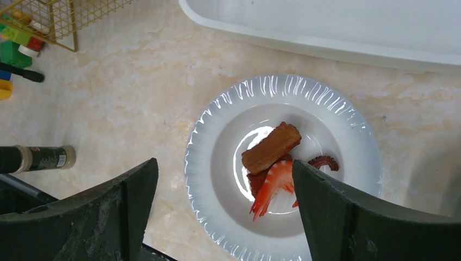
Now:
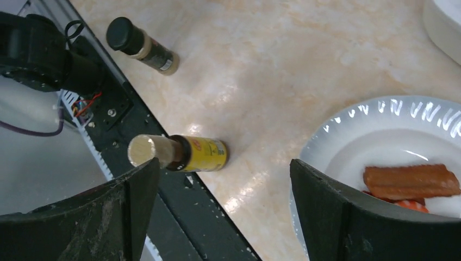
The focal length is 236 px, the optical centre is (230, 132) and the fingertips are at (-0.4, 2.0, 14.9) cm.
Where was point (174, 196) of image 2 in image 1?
out of view
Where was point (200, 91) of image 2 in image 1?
[101, 165]
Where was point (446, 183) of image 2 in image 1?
[291, 134]
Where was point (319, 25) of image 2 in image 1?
[161, 66]
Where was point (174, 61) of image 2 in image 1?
[67, 153]
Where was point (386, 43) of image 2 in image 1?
[210, 54]
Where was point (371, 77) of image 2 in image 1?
[213, 83]
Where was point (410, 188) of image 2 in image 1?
[271, 153]
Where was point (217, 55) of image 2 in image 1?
[100, 129]
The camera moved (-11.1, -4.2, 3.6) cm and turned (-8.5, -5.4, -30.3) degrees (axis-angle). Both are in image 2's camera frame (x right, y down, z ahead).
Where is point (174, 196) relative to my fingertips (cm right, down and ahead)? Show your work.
Same point in image 1: out of view, so can't triangulate
Estimated depth: about 34.4 cm
Right of the camera = (x - centre x) * depth / focal length = (174 - 230) * 34.4 / 236 = -8.2 cm
Down from the camera = (y - centre y) * depth / focal length = (196 - 132) * 34.4 / 236 = 9.3 cm
From the fingertips = (right, down, depth) - fingertips = (-8.2, 9.3, 34.4) - (-0.4, 2.0, 14.9) = (-7.8, 7.3, 19.5) cm
If I closed now, would that point be between the fingertips? no
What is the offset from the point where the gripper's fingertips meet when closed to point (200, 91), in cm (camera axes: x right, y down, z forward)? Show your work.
Same point in image 1: (101, 165)
Lens distortion: small
Without the rotation = (101, 165) rotated by (8.5, 5.4, 30.3) degrees = (136, 69)
Parallax in x = 136 - 200 = -64 px
Pixels from centre = 136 - 230 = -94 px
Depth = (focal length * move right - pixels from centre * move ahead) / parallax = (236 * (-11.1) - (-94) * 3.6) / (-64) = (-2619.6 - (-338.4)) / (-64) = -2281.2 / (-64) = 35.6 cm
Right of the camera = (x - centre x) * depth / focal length = (200 - 230) * 35.6 / 236 = -4.5 cm
Down from the camera = (y - centre y) * depth / focal length = (91 - 132) * 35.6 / 236 = -6.2 cm
From the fingertips = (right, down, depth) - fingertips = (-4.5, -6.2, 35.6) - (-0.4, 2.0, 14.9) = (-4.1, -8.2, 20.7) cm
If I closed now, would that point be between the fingertips? no
